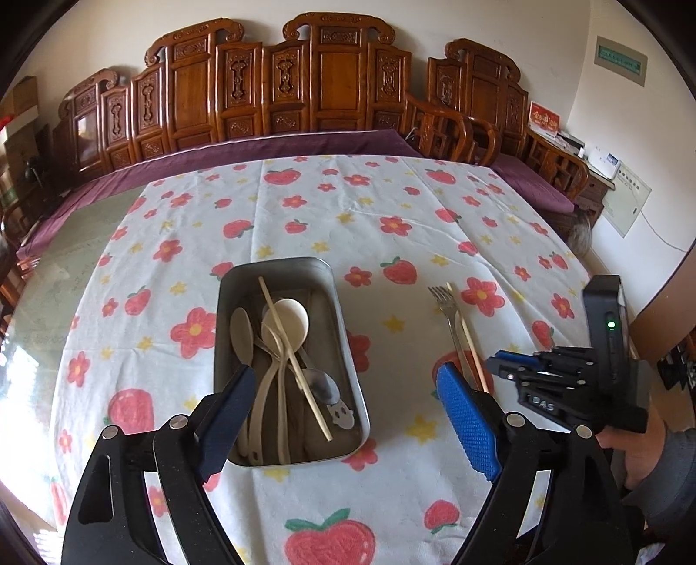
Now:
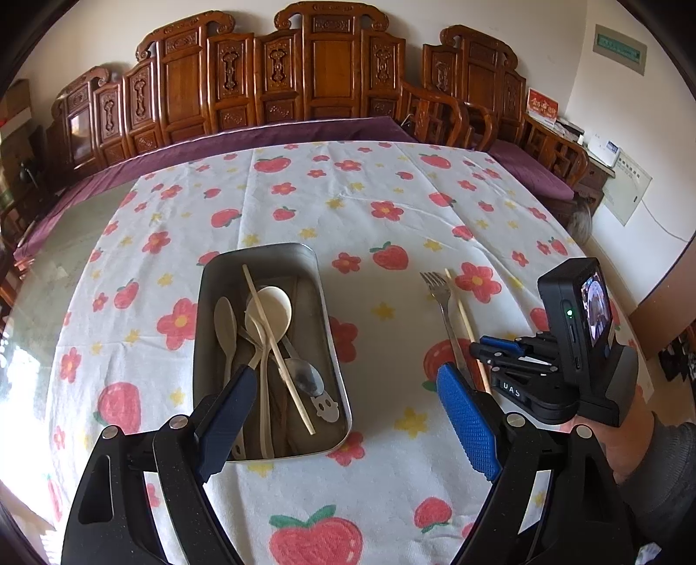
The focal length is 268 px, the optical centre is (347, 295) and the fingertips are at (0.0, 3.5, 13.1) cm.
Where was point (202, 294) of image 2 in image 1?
[219, 305]
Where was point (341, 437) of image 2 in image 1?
[356, 443]
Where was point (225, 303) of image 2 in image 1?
[241, 313]
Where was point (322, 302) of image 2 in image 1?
[338, 315]
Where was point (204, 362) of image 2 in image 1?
[220, 371]
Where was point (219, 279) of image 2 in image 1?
[235, 290]
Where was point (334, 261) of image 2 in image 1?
[346, 275]
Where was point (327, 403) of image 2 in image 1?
[343, 411]
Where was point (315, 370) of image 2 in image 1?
[331, 380]
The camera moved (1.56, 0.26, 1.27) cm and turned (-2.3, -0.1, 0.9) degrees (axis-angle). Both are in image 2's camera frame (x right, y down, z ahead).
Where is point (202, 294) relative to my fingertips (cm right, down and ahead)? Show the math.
Match in image 1: (219, 305)
Lens distortion: too large to triangulate
Depth by eye ≈ 23.5 cm
Right of the camera ≈ -14.2 cm
Down from the camera ≈ -0.1 cm
Offset = (right, down, depth) − fingertips = (-14.2, -0.1, 23.5) − (0.0, 3.5, 13.1) = (-14.2, -3.6, 10.4) cm
Between the fingers? no
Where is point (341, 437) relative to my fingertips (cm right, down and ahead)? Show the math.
Match in image 1: (356, 443)
Lens distortion: too large to triangulate
Depth by eye ≈ 21.4 cm
Right of the camera ≈ -0.5 cm
Down from the camera ≈ 12.5 cm
Offset = (right, down, depth) − fingertips = (-0.5, 12.5, 21.4) − (0.0, 3.5, 13.1) = (-0.5, 9.0, 8.3) cm
Between the fingers? no
